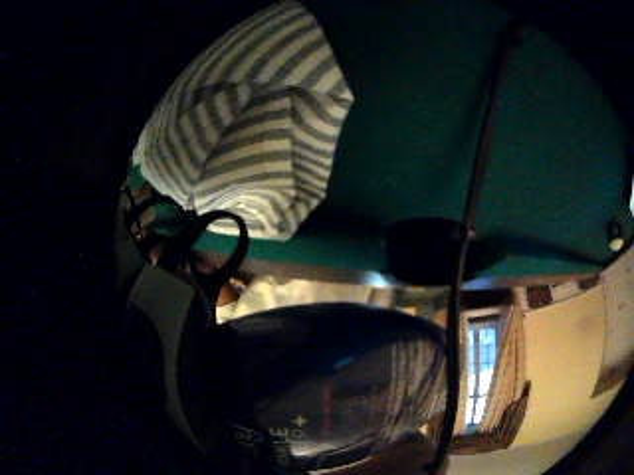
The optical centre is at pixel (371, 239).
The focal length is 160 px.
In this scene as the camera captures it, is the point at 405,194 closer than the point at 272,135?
No

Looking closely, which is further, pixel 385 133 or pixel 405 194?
pixel 405 194

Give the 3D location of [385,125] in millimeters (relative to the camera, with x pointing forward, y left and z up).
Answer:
(82, -8, 69)

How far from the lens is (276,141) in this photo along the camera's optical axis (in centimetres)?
7.5

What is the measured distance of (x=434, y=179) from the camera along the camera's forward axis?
0.363 ft

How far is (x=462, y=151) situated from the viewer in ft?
0.29

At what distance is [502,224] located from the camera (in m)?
0.14

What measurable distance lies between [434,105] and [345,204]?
105mm

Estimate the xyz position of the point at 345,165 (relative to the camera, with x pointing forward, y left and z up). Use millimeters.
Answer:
(108, 19, 54)

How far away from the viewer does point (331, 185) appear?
4.89 inches

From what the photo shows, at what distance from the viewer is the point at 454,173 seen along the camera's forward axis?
103 mm

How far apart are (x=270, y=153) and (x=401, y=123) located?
0.276 ft

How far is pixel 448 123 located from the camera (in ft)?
0.24

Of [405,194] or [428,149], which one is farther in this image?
[405,194]

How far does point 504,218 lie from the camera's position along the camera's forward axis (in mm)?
128

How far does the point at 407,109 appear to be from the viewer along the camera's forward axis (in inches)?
2.82

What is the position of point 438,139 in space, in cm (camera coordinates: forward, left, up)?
(8.4, -4.2, 6.4)

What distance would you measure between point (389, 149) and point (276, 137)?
0.07 meters

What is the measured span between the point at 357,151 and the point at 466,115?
7.5 cm
